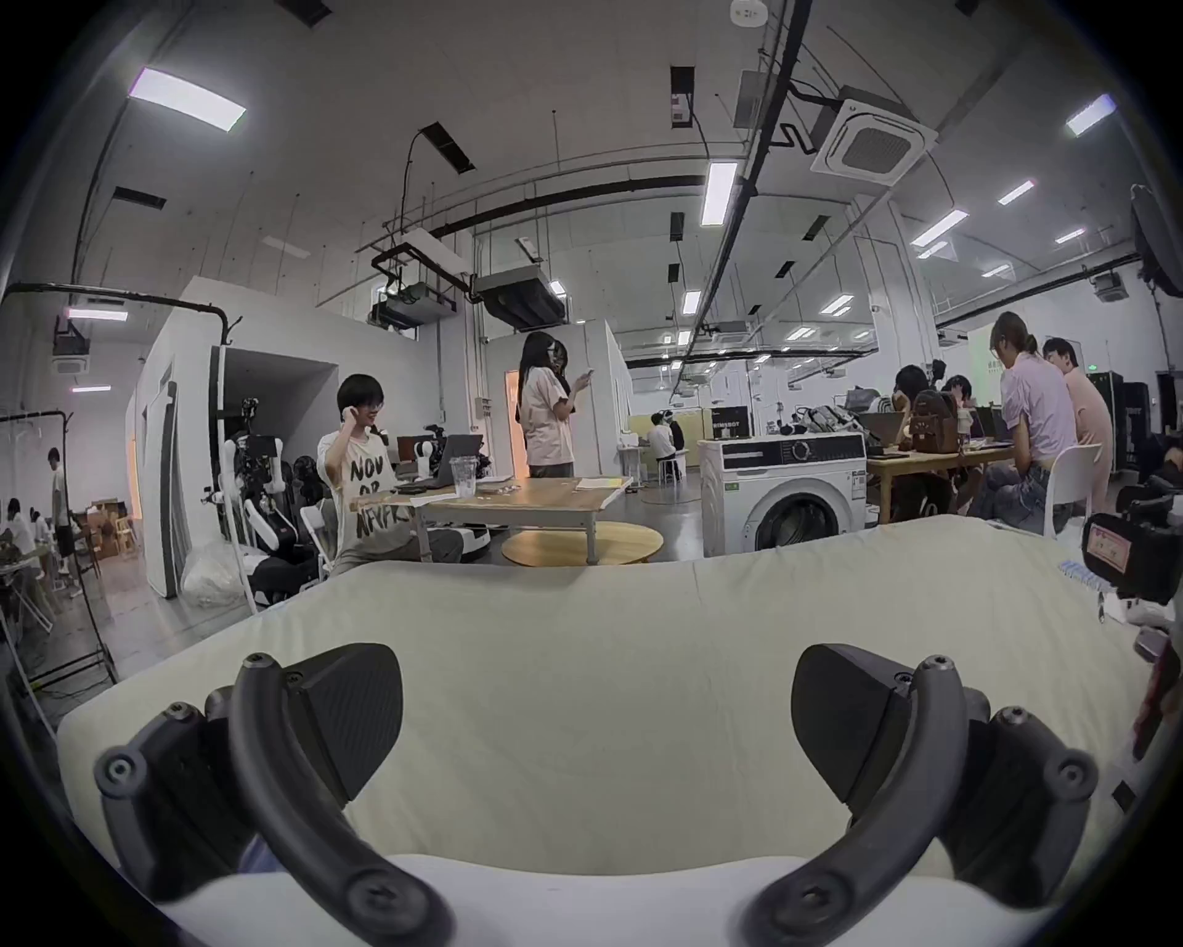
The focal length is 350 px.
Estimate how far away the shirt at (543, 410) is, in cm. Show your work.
Actual size ≈ 65.8 cm
Edge pixels: (541, 367), (547, 464)
Size in the image = √((547 - 541)² + (464 - 367)²) = 97 px
Depth = focal length × actual size / size in the image = 350 × 65.8 / 97 = 237.4 cm
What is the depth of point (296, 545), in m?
1.914
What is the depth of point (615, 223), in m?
5.655
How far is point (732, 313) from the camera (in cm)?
761.1
